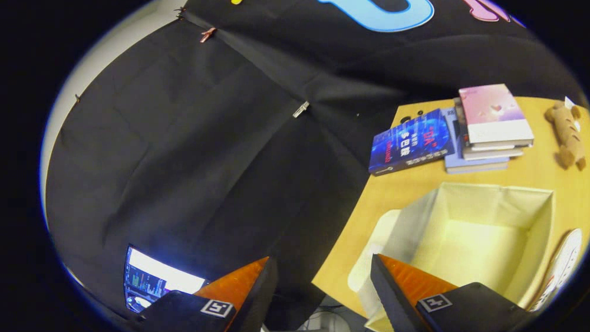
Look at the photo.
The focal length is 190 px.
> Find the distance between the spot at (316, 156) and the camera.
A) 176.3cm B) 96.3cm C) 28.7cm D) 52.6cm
B
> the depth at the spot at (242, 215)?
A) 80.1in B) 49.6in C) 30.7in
C
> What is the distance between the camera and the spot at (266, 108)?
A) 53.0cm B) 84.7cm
B
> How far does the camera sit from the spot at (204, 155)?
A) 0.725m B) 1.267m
A
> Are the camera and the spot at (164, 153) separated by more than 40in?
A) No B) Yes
A
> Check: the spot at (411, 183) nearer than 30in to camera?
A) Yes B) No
A
